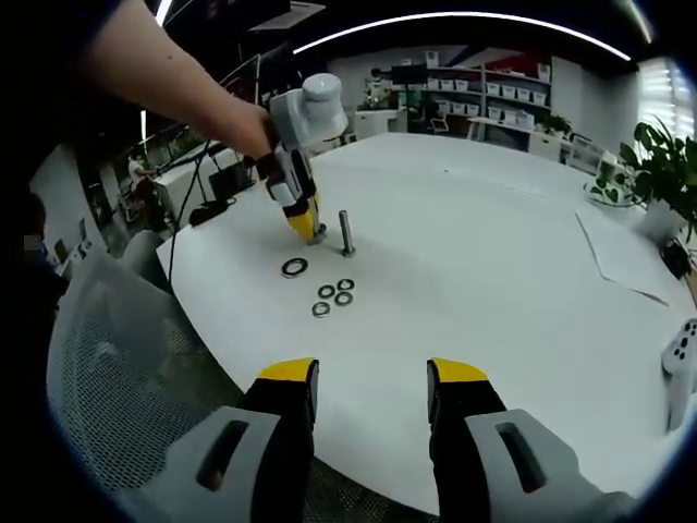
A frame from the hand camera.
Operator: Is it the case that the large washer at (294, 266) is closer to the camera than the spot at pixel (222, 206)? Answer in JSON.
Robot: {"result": true}
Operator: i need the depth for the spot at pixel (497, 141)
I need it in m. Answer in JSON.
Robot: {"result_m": 3.489}
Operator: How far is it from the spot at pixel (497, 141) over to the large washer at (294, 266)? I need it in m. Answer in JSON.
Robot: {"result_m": 4.801}
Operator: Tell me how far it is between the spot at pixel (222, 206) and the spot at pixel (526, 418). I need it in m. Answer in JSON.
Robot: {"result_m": 0.626}
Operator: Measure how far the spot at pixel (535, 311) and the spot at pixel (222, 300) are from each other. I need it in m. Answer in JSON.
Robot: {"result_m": 0.369}
